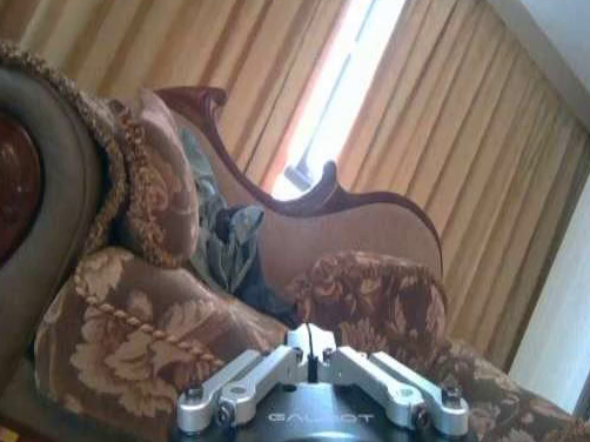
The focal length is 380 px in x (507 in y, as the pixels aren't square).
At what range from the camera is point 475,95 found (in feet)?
8.93

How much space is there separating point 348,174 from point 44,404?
1.99 meters

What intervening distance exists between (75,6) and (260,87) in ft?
3.22

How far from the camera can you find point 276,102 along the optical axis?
2.23 m

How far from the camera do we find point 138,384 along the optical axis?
2.206 feet

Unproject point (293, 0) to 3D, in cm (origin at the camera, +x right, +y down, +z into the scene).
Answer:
(-1.0, -96.6, 221.8)

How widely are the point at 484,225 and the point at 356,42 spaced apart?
1389 millimetres

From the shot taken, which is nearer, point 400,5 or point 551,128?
point 400,5

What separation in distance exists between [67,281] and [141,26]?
5.248ft

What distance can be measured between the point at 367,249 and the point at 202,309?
1.20 m

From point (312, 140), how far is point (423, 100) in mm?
820

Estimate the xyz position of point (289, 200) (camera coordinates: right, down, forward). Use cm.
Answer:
(-2.4, -7.3, 177.2)

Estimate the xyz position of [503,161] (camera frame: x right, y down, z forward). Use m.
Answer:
(1.547, -0.331, 2.841)

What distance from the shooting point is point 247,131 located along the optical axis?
86.20 inches

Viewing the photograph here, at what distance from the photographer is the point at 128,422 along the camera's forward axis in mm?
670

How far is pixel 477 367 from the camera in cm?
158.2

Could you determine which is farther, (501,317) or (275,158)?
(501,317)

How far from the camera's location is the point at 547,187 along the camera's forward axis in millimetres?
2980

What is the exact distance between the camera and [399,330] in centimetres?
162.0

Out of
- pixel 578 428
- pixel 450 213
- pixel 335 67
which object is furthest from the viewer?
pixel 450 213

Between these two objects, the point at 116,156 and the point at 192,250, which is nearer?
the point at 116,156

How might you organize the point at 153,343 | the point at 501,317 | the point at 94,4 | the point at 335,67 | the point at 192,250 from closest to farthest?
the point at 153,343 → the point at 192,250 → the point at 94,4 → the point at 335,67 → the point at 501,317

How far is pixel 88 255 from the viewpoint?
2.394ft
